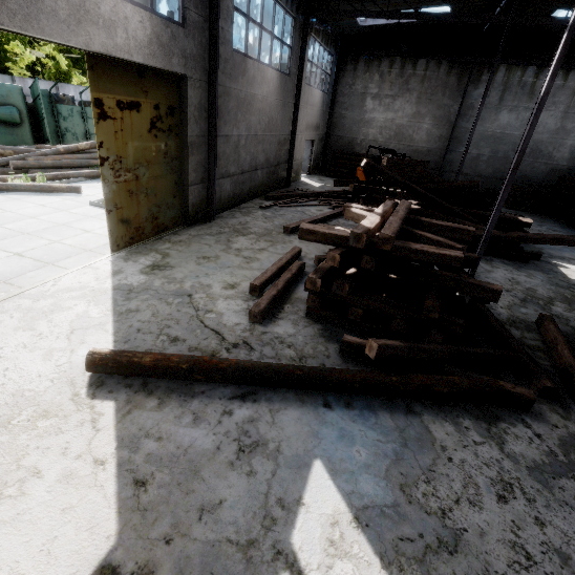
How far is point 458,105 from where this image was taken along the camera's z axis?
2096 centimetres

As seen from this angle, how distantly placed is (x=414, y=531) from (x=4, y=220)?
11.5 metres

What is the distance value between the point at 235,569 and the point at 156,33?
9179mm

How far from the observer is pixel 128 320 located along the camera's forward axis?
5.45 metres

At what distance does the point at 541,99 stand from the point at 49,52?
1151 inches

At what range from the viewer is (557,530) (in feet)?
10.7

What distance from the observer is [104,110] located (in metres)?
6.60

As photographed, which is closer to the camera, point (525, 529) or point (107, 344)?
point (525, 529)

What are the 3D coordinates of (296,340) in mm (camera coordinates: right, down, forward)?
(138, 877, 5534)

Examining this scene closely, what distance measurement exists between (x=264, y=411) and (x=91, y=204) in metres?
10.4

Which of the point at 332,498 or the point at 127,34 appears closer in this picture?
the point at 332,498

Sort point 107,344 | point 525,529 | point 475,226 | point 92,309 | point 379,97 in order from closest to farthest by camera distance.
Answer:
point 525,529 < point 107,344 < point 92,309 < point 475,226 < point 379,97

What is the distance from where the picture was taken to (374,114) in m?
22.5

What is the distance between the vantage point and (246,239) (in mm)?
9646

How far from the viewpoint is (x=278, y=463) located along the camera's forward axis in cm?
352

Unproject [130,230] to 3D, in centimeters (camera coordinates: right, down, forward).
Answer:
(-382, -138, 806)

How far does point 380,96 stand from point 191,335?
22508 mm

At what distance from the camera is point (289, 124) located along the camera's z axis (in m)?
16.2

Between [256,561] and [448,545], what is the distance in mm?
1728

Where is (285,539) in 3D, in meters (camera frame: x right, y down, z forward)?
(-0.02, 2.19, 2.88)

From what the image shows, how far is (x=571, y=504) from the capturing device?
3543 millimetres

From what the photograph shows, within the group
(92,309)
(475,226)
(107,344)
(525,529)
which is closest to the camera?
(525,529)

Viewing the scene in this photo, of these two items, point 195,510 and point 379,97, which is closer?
point 195,510
